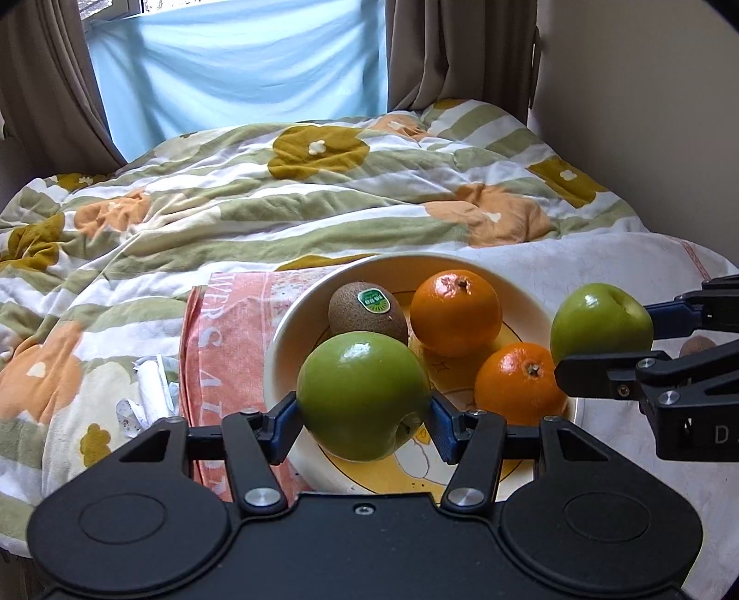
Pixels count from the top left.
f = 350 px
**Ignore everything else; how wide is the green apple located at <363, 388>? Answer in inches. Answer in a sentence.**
The green apple located at <363, 388> has a width of 1.9 inches.

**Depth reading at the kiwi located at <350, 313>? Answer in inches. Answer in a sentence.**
Judging by eye, the kiwi located at <350, 313> is 8.4 inches from the camera.

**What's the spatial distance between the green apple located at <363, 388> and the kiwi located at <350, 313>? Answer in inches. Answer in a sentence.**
distance from the green apple located at <363, 388> to the kiwi located at <350, 313> is roughly 4.0 inches

